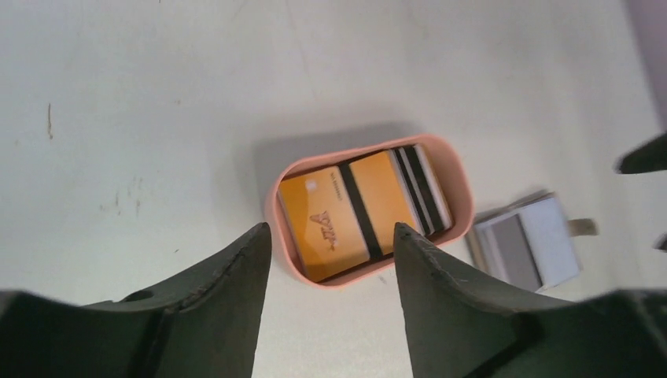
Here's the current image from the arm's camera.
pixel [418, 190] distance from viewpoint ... 314 millimetres
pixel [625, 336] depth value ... 34 millimetres
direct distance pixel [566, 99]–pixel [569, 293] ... 276 millimetres
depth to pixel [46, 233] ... 221 millimetres
